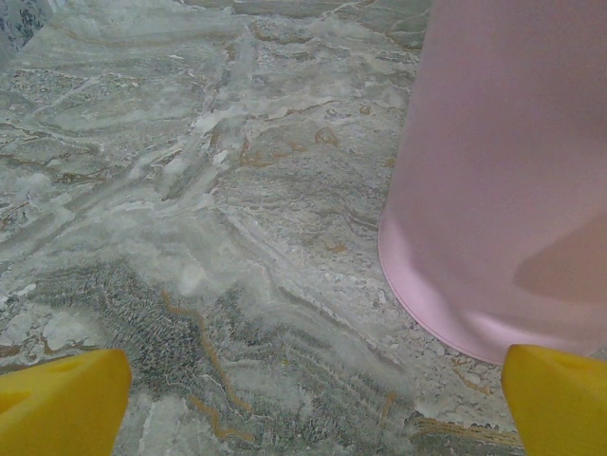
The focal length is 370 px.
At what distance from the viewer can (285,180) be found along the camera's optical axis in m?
0.196

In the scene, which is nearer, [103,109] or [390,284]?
[390,284]

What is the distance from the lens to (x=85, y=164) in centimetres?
20.7

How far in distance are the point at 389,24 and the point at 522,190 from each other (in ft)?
0.838

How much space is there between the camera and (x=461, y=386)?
136mm

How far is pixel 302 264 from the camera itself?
0.549ft

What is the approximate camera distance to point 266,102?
235mm

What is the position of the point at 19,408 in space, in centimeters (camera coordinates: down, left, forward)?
(3.1, 5.0, 6.3)

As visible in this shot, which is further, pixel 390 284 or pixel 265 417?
pixel 390 284

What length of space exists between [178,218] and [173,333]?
0.059 meters

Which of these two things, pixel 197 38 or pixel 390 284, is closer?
pixel 390 284

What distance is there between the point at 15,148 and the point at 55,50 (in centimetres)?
10.9

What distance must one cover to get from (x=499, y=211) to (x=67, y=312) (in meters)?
0.168

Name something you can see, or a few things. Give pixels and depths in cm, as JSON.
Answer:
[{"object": "desk", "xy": [190, 190], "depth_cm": 19.4}]

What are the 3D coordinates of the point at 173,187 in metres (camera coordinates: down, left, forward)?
(-0.022, 0.071, 0.195)

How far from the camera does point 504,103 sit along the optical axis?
74mm

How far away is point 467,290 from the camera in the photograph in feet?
0.385

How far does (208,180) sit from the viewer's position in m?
0.198
